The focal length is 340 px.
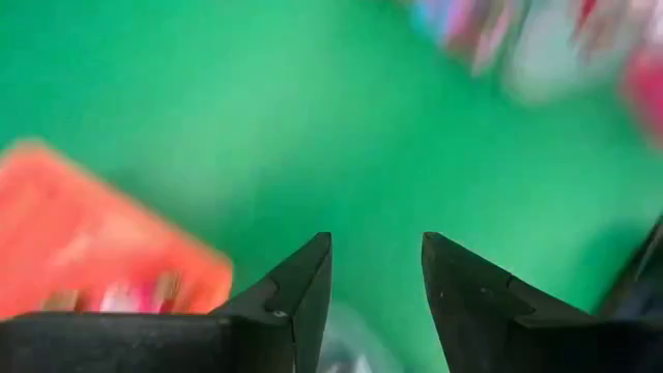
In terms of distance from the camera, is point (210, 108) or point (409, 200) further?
point (409, 200)

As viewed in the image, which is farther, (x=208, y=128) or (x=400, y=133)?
(x=400, y=133)

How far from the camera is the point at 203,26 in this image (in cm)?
21.8

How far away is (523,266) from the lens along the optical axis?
278 millimetres

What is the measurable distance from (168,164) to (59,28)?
0.100 m

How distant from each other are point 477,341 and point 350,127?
190 millimetres

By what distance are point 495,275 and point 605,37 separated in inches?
12.94

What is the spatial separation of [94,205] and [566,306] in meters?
0.234

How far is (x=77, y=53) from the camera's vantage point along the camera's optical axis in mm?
201

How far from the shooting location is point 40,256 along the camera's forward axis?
0.632 ft

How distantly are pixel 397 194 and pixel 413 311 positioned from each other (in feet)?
0.296

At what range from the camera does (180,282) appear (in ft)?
0.686

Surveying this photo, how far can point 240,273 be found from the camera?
22.4 centimetres

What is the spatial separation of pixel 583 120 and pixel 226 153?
0.302 meters

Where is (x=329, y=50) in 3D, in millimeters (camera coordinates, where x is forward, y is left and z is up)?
(238, 3, 100)

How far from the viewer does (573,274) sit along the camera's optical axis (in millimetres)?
291

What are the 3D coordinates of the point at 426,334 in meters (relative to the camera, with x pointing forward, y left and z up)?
(0.257, -0.071, -0.111)

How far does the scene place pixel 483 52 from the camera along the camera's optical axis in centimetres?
26.2

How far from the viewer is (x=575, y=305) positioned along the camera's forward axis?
11.50 inches

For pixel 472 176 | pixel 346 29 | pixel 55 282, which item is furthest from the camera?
pixel 472 176

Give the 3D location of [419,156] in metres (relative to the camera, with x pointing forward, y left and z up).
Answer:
(0.255, -0.064, 0.025)

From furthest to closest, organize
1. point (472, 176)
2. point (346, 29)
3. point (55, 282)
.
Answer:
1. point (472, 176)
2. point (346, 29)
3. point (55, 282)

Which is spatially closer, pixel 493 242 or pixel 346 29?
pixel 346 29
